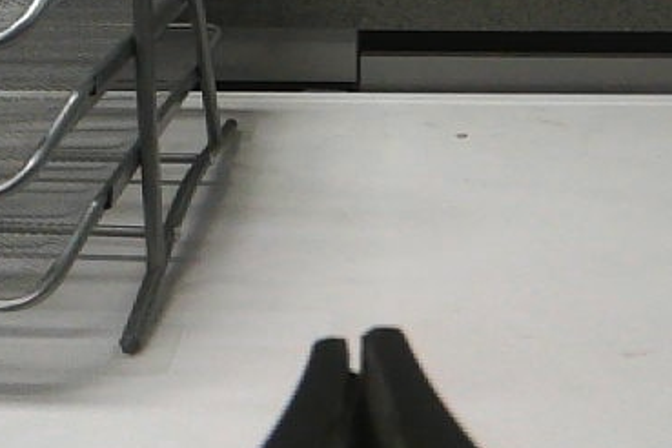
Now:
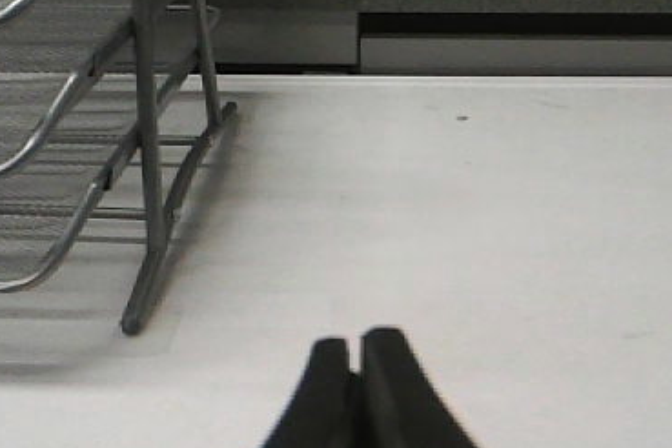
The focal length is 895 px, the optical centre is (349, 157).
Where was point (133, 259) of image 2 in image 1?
[134, 277]
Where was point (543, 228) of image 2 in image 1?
[543, 245]
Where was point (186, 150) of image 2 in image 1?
[187, 168]
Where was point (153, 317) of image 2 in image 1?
[154, 336]
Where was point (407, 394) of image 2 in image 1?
on the gripper
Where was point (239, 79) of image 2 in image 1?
[240, 96]
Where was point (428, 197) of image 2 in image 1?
[429, 214]
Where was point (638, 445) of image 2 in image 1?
out of view
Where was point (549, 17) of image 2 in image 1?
[548, 34]
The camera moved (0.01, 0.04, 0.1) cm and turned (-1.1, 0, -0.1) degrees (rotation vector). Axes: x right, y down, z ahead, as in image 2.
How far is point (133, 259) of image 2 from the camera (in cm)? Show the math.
Same point in image 1: (134, 277)
Lens distortion: small
Corrected for the turn = (134, 277) rotated by (1.1, 0, 0.1) degrees = (134, 259)
Parallax in x = 134 - 133 = 1 px, too small to triangulate
Depth by eye ≈ 49.6 cm
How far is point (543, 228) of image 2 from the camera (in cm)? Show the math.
Same point in image 1: (543, 245)
Lens distortion: small
Corrected for the turn = (543, 245) rotated by (1.1, 0, 0.1) degrees = (543, 228)
Parallax in x = 543 - 543 = 0 px, too small to triangulate
Depth by eye ≈ 52.3 cm
